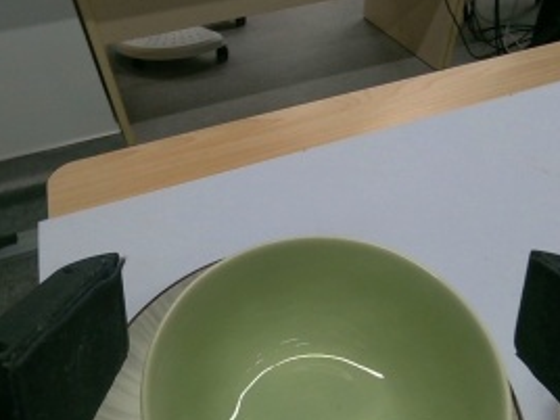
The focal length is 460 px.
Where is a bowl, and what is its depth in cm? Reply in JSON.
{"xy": [324, 385], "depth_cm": 20.8}
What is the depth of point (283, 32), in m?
1.859
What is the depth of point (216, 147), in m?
0.397
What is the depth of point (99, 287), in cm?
8.0
